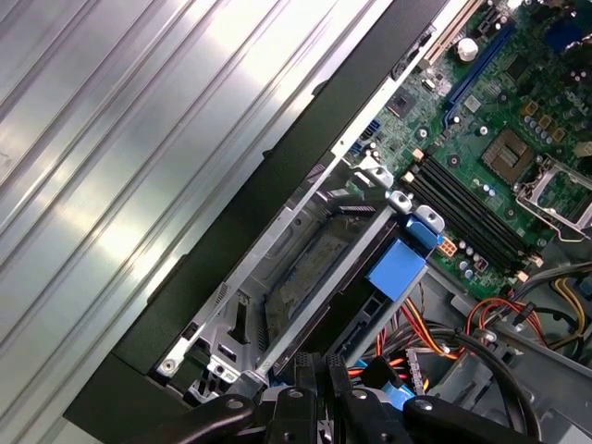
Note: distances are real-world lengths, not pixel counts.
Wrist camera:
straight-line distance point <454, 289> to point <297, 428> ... 308 millimeters
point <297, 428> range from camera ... 88 millimeters
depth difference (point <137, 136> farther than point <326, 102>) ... 159 millimeters
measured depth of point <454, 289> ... 354 millimeters
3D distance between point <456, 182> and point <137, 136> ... 288 millimeters
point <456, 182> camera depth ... 331 millimeters
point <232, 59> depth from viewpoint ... 326 millimeters
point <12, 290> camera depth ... 317 millimeters
